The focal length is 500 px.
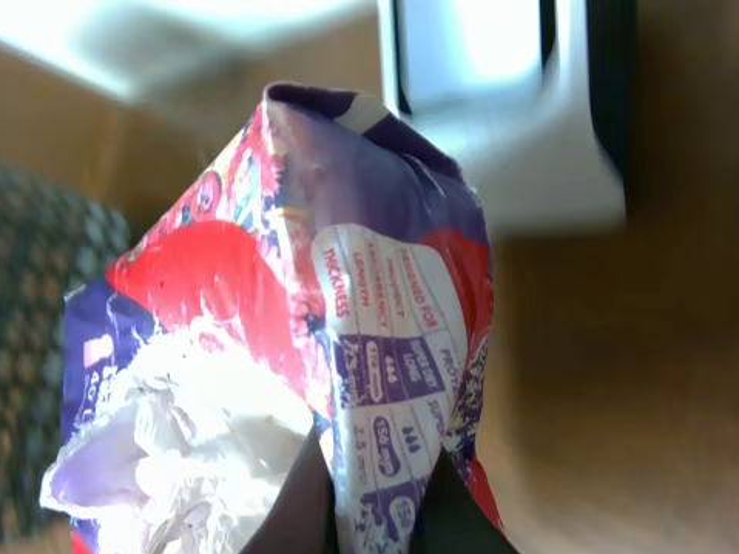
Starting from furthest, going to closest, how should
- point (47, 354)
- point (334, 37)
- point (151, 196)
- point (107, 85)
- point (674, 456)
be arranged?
1. point (107, 85)
2. point (151, 196)
3. point (47, 354)
4. point (334, 37)
5. point (674, 456)

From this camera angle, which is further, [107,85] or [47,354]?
[107,85]

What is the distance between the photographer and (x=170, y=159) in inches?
23.26

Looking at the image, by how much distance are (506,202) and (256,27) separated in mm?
365

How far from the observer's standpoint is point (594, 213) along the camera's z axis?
0.206 metres

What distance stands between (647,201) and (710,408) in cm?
7.9

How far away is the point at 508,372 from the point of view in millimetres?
222

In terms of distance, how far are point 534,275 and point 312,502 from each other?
0.604 feet

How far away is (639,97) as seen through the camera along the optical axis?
21.0 centimetres

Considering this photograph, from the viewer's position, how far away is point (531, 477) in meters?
0.204

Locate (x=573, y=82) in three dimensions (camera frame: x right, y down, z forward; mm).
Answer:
(65, -62, 160)

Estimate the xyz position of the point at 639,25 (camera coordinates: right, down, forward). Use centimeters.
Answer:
(11.7, -10.9, 21.7)

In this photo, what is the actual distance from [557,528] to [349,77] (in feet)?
1.017

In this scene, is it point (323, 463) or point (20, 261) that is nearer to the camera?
point (323, 463)

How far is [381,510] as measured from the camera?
6.4 centimetres

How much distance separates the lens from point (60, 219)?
44.6 centimetres

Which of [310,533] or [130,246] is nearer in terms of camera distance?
[310,533]

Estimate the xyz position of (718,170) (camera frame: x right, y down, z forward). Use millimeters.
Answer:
(126, -39, 183)

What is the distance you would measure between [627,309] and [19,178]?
1.581 ft

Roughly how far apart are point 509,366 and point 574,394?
0.030 metres

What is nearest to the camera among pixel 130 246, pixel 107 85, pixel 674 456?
pixel 674 456

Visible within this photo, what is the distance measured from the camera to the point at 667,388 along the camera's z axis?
0.178m

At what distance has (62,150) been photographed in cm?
71.7
